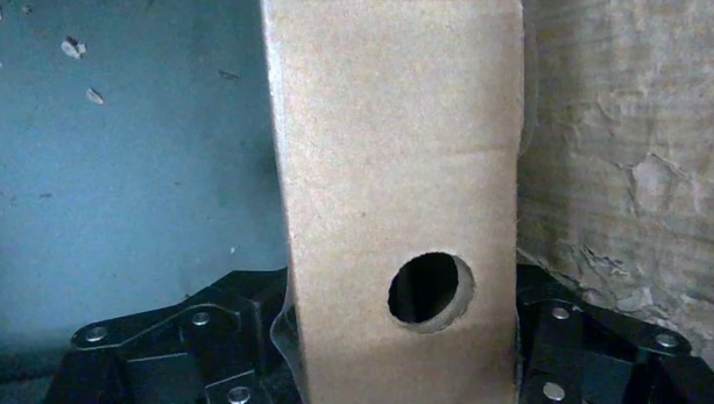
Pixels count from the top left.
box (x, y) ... (398, 182)
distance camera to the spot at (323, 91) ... 10.1 centimetres
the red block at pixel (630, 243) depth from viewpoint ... red block not visible
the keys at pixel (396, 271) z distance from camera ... not found
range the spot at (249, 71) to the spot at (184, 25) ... 3.5 centimetres
